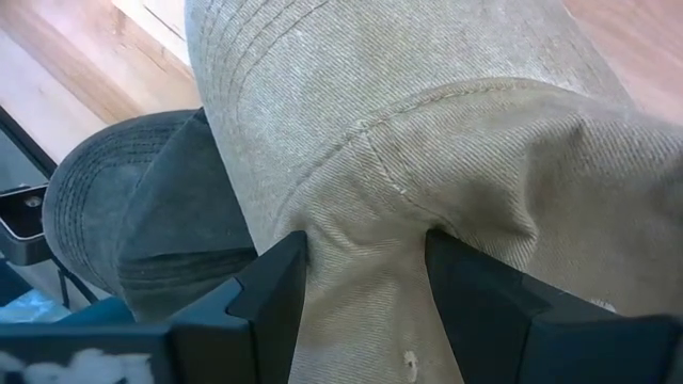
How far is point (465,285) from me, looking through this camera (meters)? 0.08 meters
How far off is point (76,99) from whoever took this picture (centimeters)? 25 centimeters
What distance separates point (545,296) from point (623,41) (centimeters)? 11 centimeters
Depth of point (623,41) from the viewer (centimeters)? 12 centimeters
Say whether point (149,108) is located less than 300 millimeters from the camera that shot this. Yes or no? yes
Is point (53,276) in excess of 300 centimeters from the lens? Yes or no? no
